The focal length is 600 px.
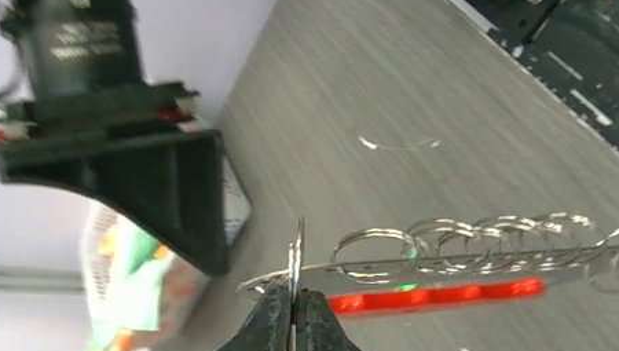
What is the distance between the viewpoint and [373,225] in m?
0.587

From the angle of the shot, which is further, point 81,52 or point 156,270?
point 156,270

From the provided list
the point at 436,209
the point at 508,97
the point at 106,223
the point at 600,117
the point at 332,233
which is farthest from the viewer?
the point at 106,223

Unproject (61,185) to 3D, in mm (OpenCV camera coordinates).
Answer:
(-111, 4, 263)

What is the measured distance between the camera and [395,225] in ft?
1.854

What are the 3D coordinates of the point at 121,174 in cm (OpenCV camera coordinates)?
(-8.7, 0.0, 27.7)

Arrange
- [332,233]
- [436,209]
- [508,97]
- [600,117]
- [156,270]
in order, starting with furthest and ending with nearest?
1. [156,270]
2. [332,233]
3. [436,209]
4. [508,97]
5. [600,117]

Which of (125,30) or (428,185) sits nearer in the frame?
(125,30)

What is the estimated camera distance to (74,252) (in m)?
0.988

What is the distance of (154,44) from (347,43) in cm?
28.0

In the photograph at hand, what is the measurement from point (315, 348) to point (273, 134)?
0.664 metres

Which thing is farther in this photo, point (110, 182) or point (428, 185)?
point (428, 185)

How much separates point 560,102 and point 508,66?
0.060m

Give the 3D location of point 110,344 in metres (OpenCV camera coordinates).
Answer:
(-0.255, 0.216, 0.739)

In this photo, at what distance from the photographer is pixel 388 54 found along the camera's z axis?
1.999ft

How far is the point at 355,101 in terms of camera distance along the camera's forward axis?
0.637m

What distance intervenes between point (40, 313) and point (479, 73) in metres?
0.795

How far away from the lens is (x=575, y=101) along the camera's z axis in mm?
441

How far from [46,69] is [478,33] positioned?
0.369m

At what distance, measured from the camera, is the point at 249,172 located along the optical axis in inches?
30.98

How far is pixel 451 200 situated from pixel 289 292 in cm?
39.8

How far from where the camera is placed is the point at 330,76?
677 millimetres

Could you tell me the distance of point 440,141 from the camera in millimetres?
537
